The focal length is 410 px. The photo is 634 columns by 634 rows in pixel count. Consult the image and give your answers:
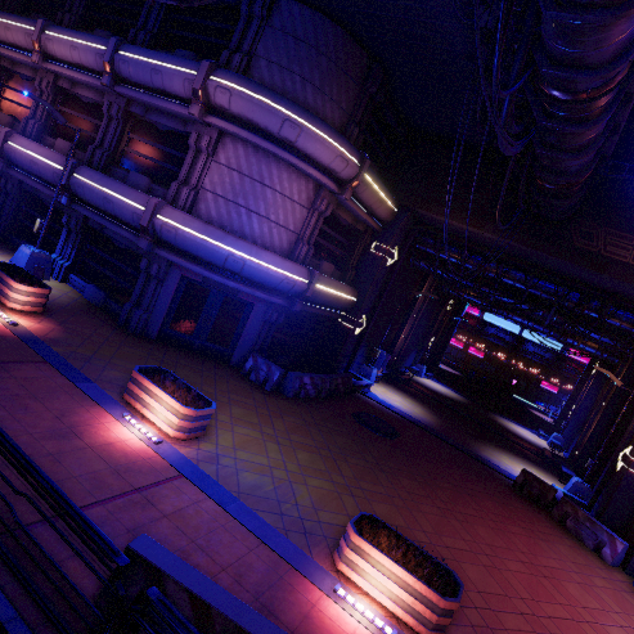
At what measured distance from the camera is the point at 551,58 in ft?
26.8

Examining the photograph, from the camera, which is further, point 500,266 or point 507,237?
point 500,266

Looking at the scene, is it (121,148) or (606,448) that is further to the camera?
(606,448)

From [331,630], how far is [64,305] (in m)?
13.8

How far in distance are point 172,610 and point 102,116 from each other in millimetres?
19330

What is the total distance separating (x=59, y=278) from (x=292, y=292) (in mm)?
9628

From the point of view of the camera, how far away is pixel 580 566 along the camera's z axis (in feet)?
38.3

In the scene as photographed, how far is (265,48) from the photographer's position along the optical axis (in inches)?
557

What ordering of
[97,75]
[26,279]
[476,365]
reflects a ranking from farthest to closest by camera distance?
1. [476,365]
2. [97,75]
3. [26,279]

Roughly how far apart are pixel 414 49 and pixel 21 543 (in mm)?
15925

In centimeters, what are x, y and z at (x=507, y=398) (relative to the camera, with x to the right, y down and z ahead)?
(2376, 1012, 4917)

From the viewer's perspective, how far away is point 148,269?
15.3 metres

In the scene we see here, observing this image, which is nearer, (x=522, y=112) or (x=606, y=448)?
(x=522, y=112)

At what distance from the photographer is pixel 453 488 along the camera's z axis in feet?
44.5

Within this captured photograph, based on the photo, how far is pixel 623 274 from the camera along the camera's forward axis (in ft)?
49.2

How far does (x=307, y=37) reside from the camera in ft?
45.9

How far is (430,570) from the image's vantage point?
22.8 feet

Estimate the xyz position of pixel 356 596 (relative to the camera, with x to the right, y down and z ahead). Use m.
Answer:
(0.71, 4.86, 6.93)

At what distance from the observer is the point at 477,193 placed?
18.0 meters

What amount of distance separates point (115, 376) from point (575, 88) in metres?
12.9

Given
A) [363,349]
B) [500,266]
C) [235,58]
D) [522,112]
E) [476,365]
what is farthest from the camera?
[476,365]

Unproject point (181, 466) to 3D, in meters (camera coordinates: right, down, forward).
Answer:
(-2.76, 3.10, 8.61)

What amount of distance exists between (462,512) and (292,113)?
13.5 meters
